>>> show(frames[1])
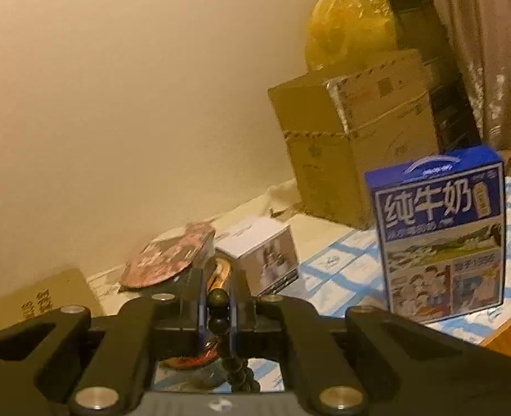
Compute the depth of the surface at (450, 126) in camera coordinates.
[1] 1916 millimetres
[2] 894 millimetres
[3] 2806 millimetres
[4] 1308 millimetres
1
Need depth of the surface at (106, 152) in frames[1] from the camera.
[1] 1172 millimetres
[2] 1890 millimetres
1
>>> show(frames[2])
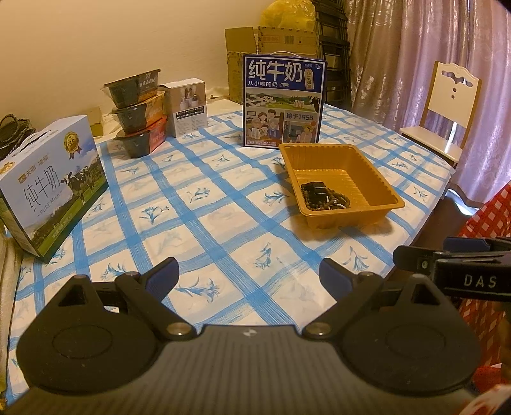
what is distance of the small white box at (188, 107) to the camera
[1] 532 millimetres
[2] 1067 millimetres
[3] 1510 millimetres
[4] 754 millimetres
4
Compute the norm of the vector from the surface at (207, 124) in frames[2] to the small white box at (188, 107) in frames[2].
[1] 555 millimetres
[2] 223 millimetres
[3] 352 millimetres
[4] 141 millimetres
4
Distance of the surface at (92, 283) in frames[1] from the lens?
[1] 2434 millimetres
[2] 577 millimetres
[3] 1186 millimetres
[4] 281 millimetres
3
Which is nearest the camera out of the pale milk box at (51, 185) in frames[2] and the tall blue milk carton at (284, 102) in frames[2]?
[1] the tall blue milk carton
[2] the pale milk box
2
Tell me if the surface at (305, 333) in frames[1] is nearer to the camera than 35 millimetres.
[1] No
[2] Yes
1
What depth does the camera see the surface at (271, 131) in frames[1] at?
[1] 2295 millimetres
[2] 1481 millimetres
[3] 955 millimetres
2
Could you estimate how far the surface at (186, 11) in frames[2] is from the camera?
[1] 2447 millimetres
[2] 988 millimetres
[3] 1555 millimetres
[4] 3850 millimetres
2
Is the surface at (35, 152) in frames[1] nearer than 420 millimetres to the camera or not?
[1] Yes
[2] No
2
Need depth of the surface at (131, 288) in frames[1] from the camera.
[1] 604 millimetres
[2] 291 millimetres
1
